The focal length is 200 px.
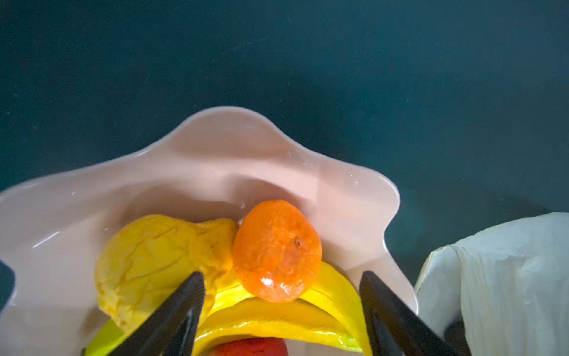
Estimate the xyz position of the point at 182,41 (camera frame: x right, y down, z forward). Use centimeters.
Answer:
(-6.5, -8.2, 13.1)

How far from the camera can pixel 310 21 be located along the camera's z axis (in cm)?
14.5

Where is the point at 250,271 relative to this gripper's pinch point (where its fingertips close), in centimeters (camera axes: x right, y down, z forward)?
(-1.7, -0.3, 0.9)

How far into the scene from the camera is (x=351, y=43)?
155mm

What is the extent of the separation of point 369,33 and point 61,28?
20.3 centimetres

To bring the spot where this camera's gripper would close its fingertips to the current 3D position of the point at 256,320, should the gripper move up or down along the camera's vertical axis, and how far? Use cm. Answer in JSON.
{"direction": "down", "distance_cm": 3.9}

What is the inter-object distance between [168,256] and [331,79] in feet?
0.511

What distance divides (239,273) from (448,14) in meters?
0.249

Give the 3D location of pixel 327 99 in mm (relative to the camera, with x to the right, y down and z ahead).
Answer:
(36, -57, 161)

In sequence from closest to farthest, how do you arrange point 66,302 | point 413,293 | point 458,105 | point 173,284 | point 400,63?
point 173,284, point 66,302, point 413,293, point 400,63, point 458,105

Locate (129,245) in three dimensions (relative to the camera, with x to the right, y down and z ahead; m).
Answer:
(-0.073, 0.032, 0.095)

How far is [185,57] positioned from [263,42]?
0.054 meters

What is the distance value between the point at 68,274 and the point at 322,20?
22.1 cm

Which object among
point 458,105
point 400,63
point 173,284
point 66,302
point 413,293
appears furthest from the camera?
point 458,105

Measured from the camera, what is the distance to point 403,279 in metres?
0.143

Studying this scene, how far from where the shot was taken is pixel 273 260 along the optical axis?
10.3 cm

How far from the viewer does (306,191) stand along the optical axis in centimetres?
13.8

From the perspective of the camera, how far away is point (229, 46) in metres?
0.137

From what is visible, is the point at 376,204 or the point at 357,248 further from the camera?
the point at 357,248

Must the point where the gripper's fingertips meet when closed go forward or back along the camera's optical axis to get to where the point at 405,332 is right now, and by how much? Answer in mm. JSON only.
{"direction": "back", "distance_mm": 32}

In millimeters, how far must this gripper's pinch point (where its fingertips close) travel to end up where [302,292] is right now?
22

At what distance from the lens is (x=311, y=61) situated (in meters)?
0.152

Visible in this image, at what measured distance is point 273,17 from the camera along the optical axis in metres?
0.139

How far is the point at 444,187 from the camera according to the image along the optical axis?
8.34 inches

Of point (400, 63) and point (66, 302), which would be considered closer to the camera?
point (66, 302)

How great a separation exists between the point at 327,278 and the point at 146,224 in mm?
117
